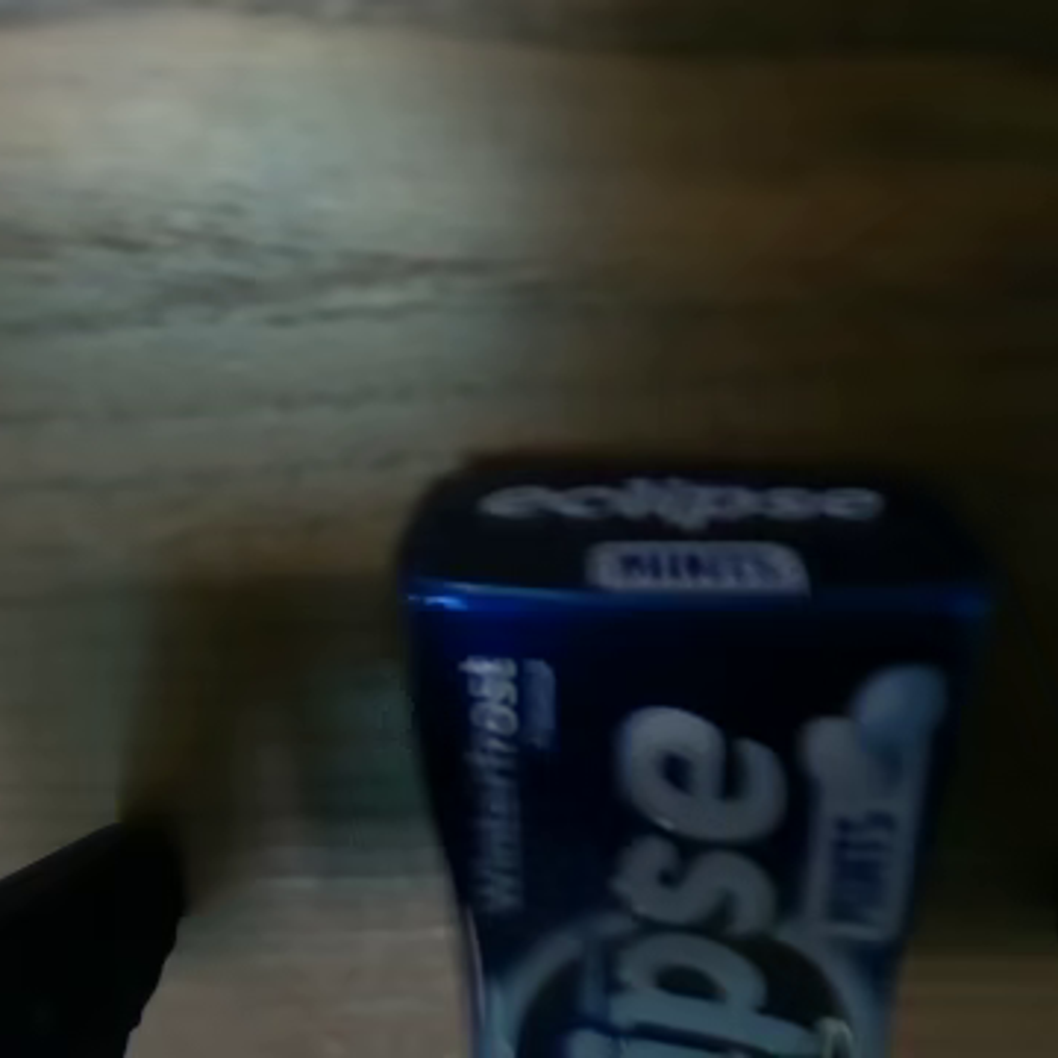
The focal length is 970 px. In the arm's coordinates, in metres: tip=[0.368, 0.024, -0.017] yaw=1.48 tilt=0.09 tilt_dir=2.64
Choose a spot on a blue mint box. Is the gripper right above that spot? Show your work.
Blue mint box: pixel (692, 739)
Spot straight below the gripper: (629, 833)
Gap right in the picture ≈ 0.003 m
Gap up in the picture ≈ 0.028 m
Picture right, in the arm's axes = (cos(yaw), sin(yaw)) = (cos(1.48), sin(1.48)) = (0.091, 0.996)
Picture up, in the arm's axes = (-sin(yaw), cos(yaw)) = (-0.996, 0.091)
Move = gap right * picture right + gap up * picture up = 0.003 * (0.091, 0.996) + 0.028 * (-0.996, 0.091) = (-0.028, 0.006) m
Goal = tip + move = (0.368, 0.024) + (-0.028, 0.006) = (0.340, 0.030) m
Length of the move = sqrt((-0.028)^2 + 0.006^2) = 0.029 m
Lined up (within 0.02 m)? 0.029 >= 0.02, so no
